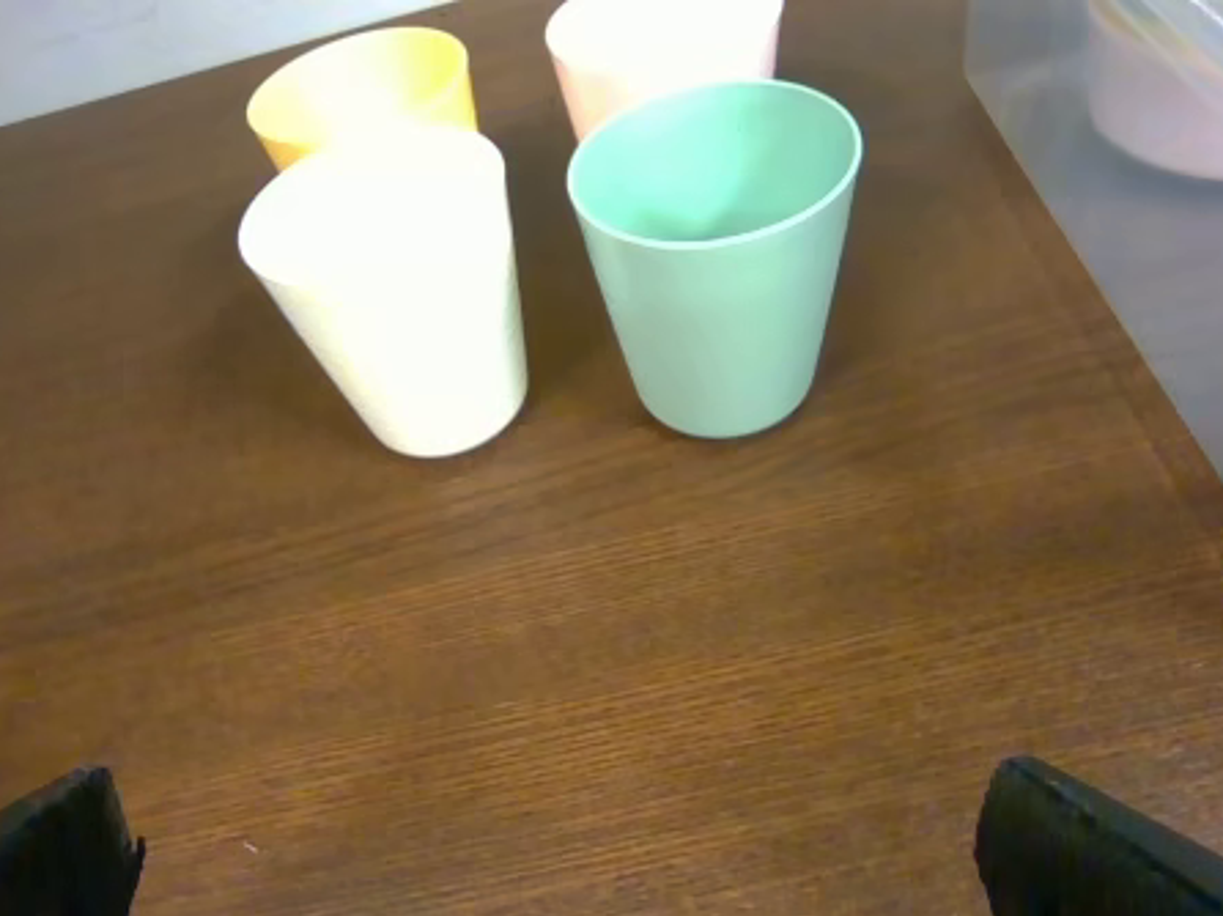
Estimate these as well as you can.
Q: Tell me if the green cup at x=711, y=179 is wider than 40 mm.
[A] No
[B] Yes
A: B
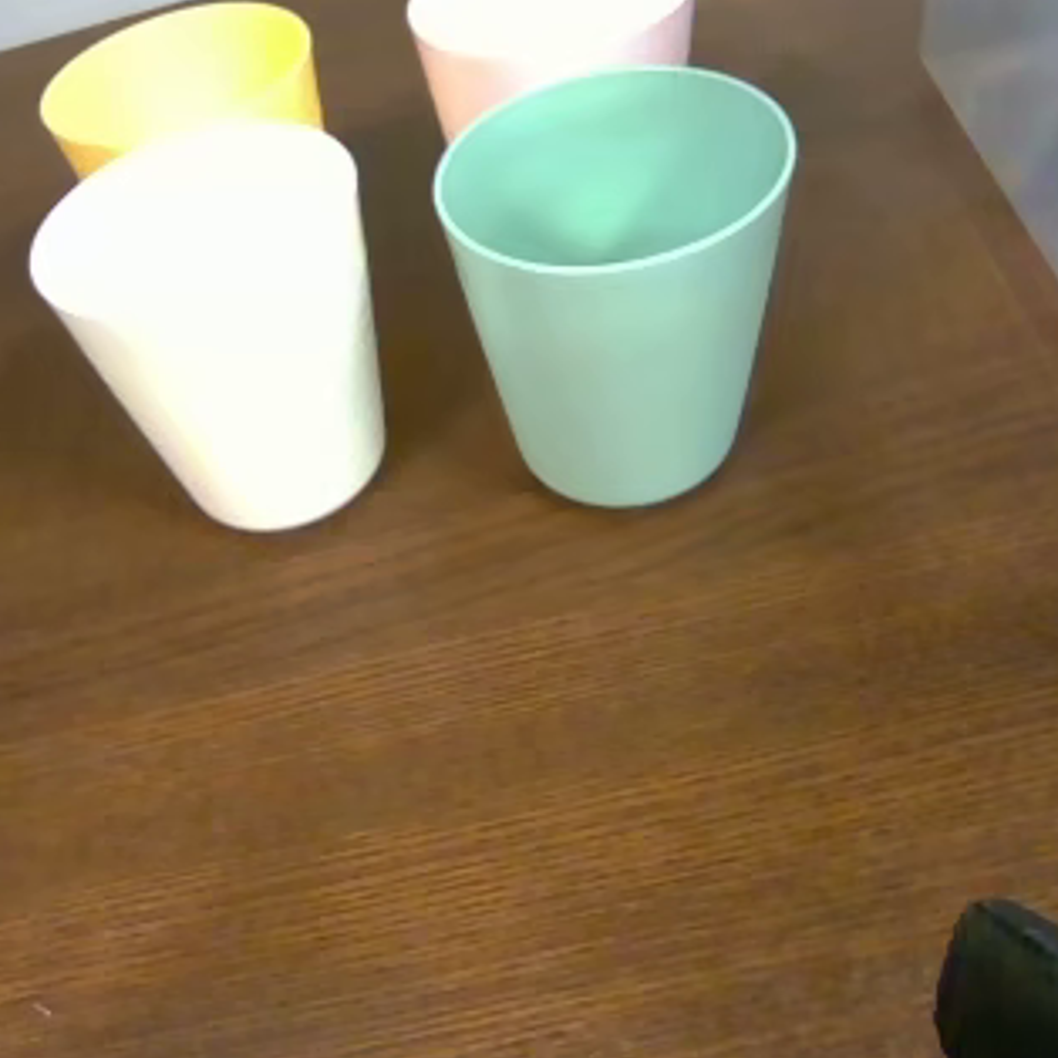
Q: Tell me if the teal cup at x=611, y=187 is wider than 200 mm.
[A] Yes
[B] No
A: B
